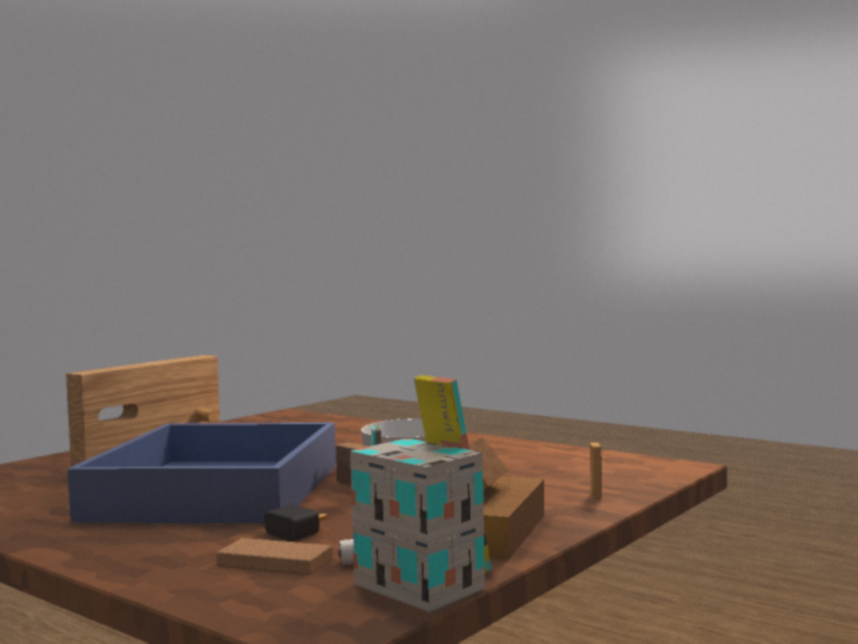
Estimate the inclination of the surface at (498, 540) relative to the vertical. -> 0 degrees
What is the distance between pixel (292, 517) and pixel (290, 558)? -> 3.5 inches
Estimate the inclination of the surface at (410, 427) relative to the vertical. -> 3 degrees
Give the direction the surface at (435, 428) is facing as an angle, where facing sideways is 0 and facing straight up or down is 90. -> 13 degrees
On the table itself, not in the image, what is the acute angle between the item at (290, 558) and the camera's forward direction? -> 70 degrees
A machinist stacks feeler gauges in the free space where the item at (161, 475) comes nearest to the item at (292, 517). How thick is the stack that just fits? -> 0.6 inches
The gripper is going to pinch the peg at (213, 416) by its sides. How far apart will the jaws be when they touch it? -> 0.7 inches
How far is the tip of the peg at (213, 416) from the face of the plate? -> 1.2 inches
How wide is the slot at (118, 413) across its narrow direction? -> 0.8 inches
